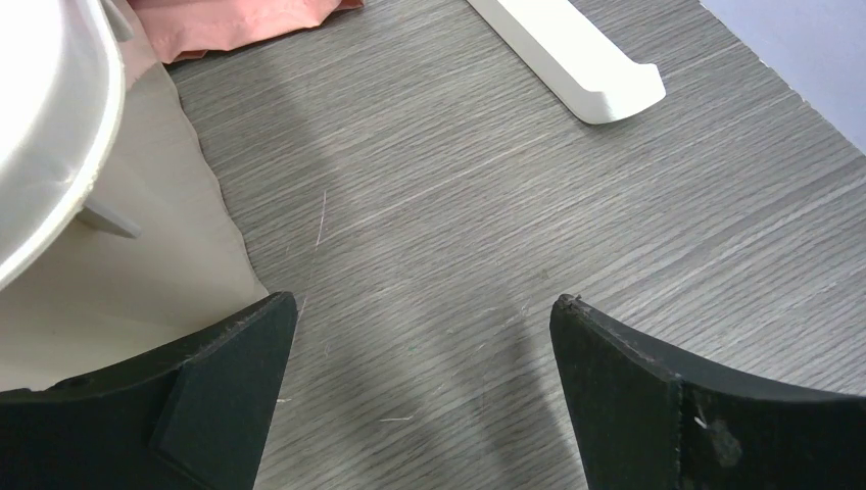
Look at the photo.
1. What's the horizontal offset of the beige bin @ (41,153) from the tool tip in this view? Round it.
4 cm left
